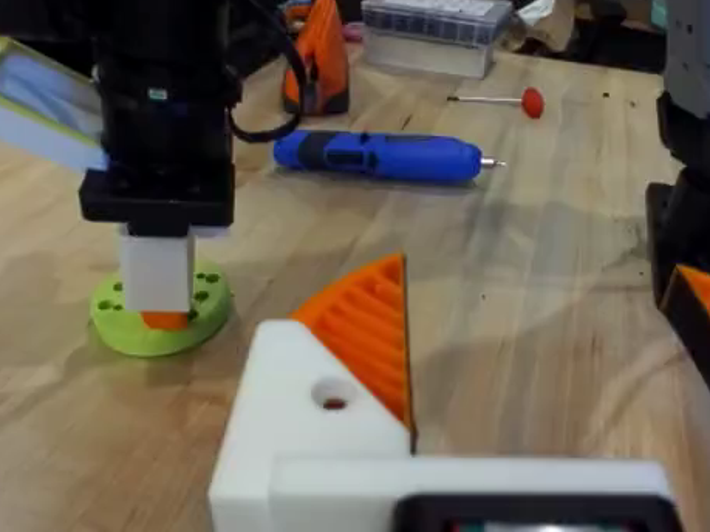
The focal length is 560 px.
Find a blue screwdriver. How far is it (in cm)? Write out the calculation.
Location: (384, 155)
Edges: (274, 149), (501, 163)
Span in pixels = sqrt((501 - 274)^2 + (163 - 149)^2) = 227 px
Physical span: about 23.6 cm
Distance = focal length * physical span / span in pixels = 560 * 23.6 / 227 = 58.2 cm
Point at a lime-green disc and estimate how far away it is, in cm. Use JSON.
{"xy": [139, 341], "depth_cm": 35.3}
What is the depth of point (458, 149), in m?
0.540
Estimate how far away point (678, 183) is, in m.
0.450
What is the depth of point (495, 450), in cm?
32.5
